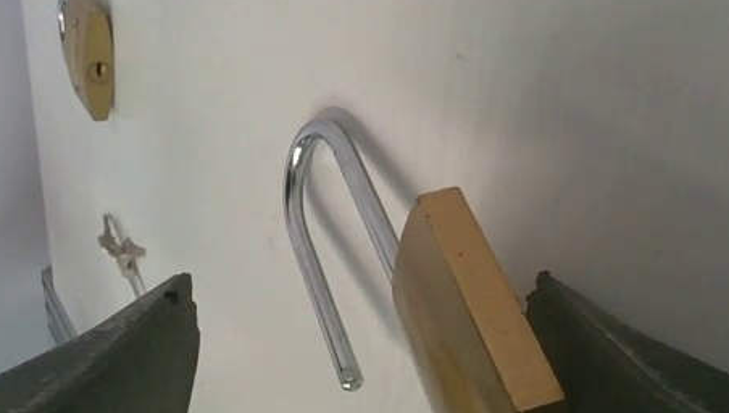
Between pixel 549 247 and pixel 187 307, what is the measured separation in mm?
77

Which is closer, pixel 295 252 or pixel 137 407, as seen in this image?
pixel 137 407

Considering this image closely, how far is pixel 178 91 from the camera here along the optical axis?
0.335 metres

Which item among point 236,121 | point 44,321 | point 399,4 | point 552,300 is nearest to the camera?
point 552,300

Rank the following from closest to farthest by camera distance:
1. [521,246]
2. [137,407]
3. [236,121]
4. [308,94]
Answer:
[137,407] < [521,246] < [308,94] < [236,121]

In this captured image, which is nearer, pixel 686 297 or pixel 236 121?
pixel 686 297

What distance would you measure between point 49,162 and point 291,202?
0.514m

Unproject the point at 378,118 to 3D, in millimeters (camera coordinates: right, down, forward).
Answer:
(4, -25, 197)

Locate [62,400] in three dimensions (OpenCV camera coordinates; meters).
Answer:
(-0.036, 0.023, 0.083)

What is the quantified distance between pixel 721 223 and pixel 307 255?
0.486ft

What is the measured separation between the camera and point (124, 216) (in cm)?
45.7

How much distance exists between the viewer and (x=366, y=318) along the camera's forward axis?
21.9 centimetres

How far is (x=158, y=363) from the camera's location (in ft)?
0.392

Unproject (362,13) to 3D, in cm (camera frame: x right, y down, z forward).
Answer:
(-0.1, -5.4, 19.6)

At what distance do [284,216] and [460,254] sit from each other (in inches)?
5.54

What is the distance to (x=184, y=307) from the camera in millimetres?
137

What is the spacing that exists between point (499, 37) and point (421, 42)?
2.8 cm

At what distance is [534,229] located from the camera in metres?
0.153

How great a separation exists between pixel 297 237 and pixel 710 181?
0.496 ft

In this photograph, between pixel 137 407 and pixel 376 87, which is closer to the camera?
pixel 137 407

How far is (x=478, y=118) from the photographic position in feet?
0.534

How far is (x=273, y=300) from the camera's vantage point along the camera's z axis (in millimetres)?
276

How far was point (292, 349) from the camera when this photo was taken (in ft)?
0.878
